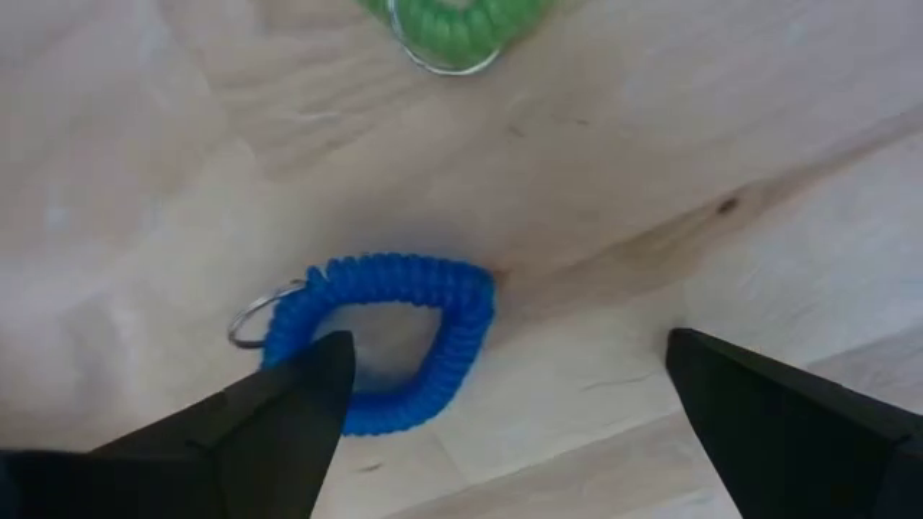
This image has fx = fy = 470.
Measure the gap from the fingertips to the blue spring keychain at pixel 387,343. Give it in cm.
3.1 cm
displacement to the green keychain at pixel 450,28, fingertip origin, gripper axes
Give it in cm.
1.3 cm left, 6.7 cm up and 0.2 cm forward
